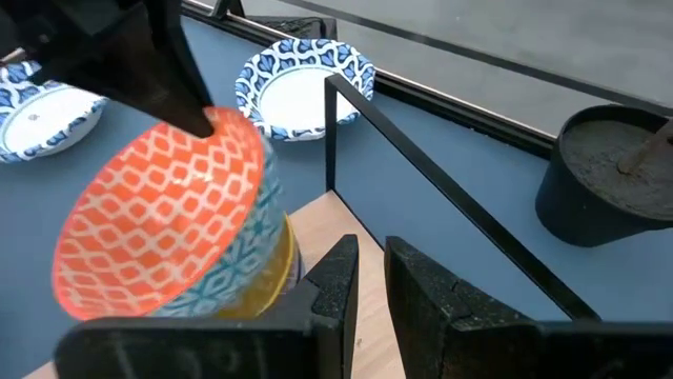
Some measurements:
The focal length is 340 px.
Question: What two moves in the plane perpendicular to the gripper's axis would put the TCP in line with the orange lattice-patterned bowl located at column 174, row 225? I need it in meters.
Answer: left: 0.115 meters / down: 0.039 meters

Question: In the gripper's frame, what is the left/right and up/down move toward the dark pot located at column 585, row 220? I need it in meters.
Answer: right: 0.206 meters / down: 0.075 meters

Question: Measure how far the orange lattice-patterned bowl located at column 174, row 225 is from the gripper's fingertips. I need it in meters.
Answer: 0.154 meters

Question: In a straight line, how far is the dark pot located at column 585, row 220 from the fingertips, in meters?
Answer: 0.282 meters

